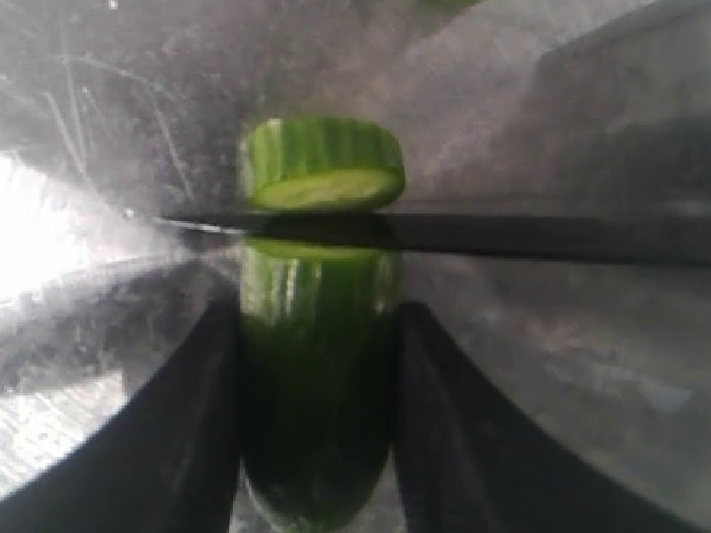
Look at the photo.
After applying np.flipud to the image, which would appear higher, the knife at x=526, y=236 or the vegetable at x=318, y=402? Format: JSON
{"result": "the vegetable"}
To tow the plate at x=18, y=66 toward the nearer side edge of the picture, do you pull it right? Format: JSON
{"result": "no"}
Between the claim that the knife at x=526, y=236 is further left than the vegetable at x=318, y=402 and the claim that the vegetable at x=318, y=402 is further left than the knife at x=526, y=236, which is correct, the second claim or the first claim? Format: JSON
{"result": "the second claim"}
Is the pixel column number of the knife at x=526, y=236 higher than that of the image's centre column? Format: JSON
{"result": "yes"}
